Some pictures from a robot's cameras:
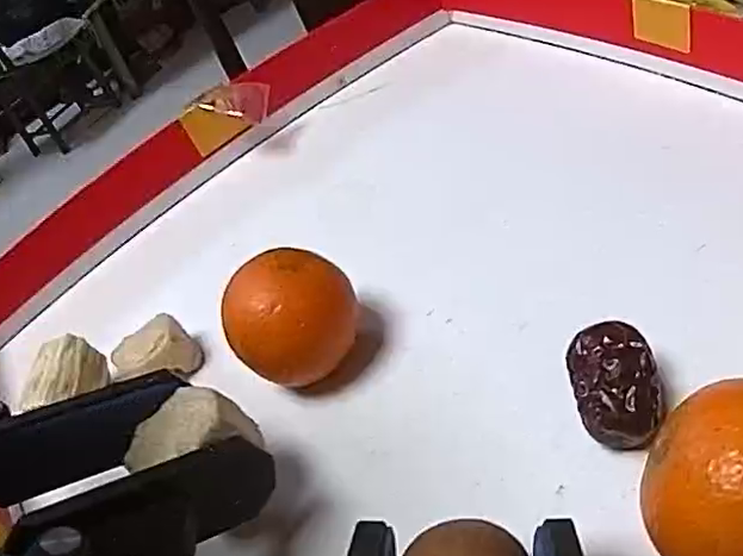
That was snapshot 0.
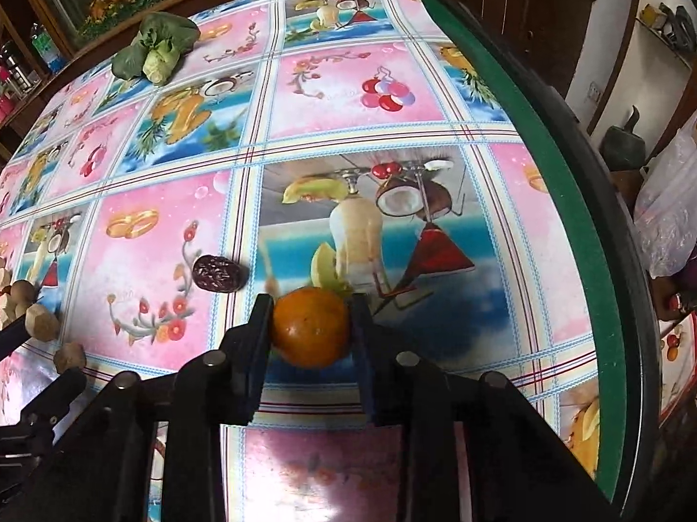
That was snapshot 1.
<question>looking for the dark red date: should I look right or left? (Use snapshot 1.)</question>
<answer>left</answer>
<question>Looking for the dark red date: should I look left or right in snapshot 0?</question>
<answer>right</answer>
